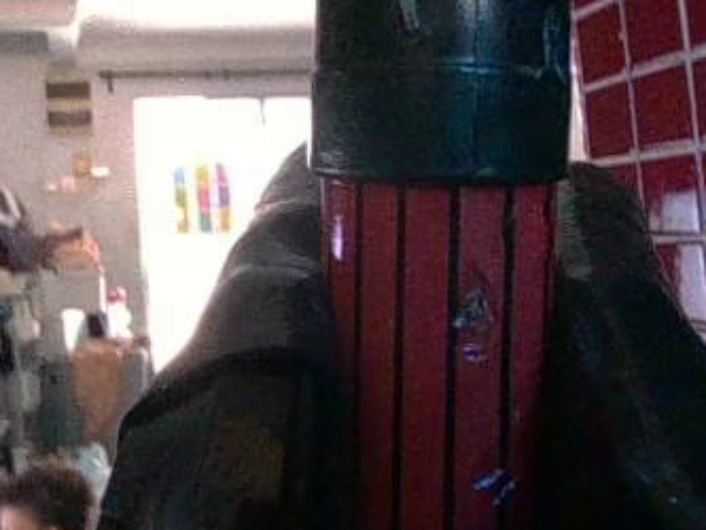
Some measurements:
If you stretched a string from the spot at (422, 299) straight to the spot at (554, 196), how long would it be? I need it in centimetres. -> 1.3 centimeters
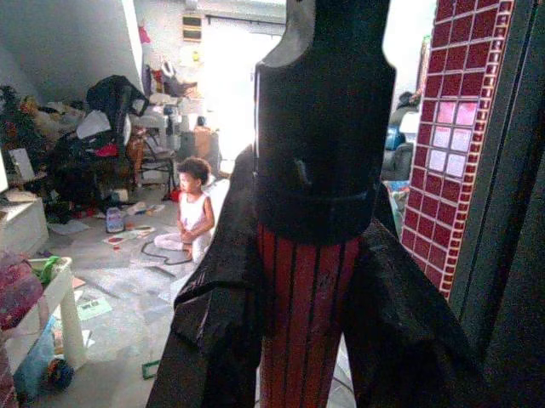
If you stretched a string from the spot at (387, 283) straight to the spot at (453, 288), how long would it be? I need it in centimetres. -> 74.4 centimeters
